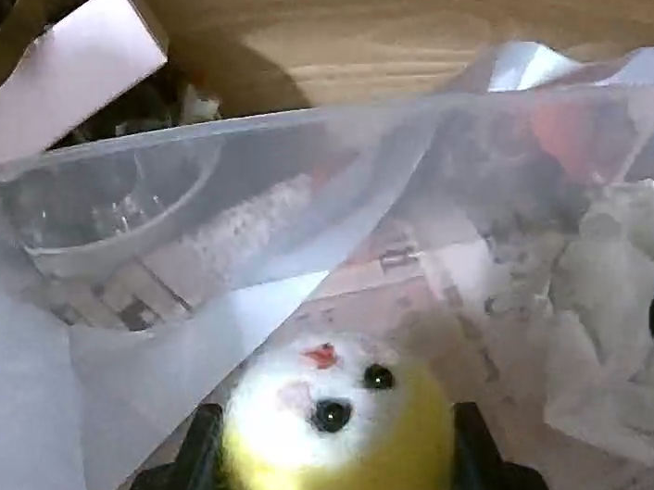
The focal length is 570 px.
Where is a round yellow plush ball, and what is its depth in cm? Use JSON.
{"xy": [338, 456], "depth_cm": 9.0}
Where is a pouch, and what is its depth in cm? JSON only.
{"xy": [630, 317], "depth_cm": 14.0}
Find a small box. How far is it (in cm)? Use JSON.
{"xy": [65, 85], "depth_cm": 16.3}
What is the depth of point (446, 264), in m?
0.225
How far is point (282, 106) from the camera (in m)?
0.280
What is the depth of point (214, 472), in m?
0.095
